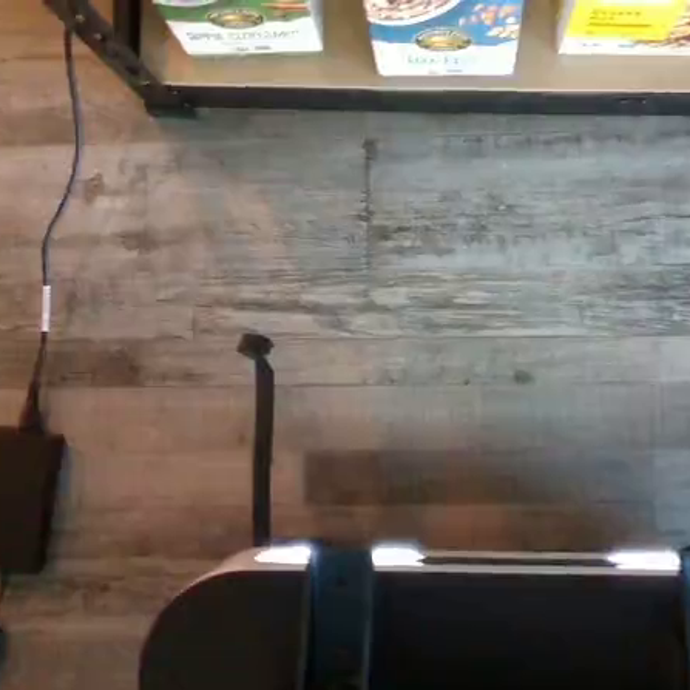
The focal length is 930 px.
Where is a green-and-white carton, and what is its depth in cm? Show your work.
Location: (210, 27)
Edges: (170, 27), (320, 27)
Size in the image = 320 - 170 = 150 px
Real size ≈ 12.7 cm
Depth = focal length · real size / size in the image = 930 · 12.7 / 150 = 78.7 cm
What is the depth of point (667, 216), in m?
0.931
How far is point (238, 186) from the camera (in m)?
0.948
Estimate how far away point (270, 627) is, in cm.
61.5
